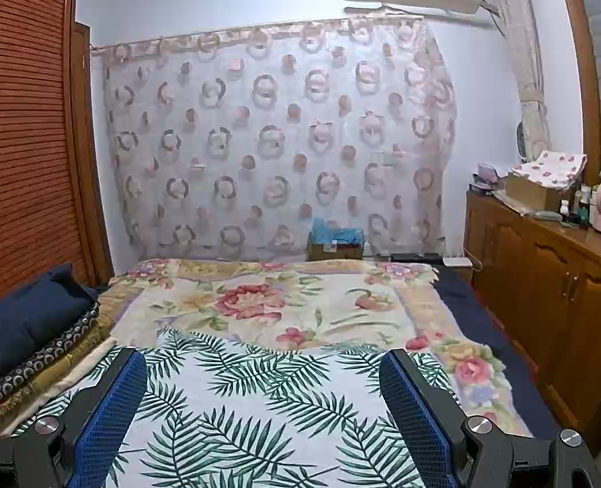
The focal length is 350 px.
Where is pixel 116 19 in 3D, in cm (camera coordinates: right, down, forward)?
(-123.4, -161.3, 189.9)

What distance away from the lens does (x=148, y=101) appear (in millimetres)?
2068

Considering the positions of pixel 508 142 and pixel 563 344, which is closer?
pixel 563 344

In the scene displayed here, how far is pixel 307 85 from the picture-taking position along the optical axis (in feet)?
6.690

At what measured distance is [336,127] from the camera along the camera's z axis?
210.9cm

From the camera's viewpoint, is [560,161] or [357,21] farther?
[357,21]

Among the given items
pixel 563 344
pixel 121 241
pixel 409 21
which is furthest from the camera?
pixel 121 241

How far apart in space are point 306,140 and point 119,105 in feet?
4.236

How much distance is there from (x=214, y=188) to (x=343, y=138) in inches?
34.32

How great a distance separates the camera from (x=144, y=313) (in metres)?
0.961

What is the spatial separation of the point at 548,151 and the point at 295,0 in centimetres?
175.9

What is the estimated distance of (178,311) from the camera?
0.988 meters

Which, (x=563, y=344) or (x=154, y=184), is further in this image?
(x=154, y=184)

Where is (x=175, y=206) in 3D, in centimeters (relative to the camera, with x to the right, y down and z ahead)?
(-82.8, -25.2, 226.8)

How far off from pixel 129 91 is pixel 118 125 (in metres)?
0.246

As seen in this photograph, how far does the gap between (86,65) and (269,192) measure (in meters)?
1.340

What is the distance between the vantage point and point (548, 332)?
1316 mm

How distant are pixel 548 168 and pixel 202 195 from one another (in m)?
2.088

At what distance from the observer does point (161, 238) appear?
7.636 feet

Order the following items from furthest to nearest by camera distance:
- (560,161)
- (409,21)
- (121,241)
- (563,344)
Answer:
(121,241) → (409,21) → (560,161) → (563,344)

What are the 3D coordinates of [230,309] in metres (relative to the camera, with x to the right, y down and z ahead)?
(-0.203, 0.191, 1.018)

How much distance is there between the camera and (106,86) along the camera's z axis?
6.684ft

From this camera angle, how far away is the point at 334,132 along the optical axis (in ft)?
6.958
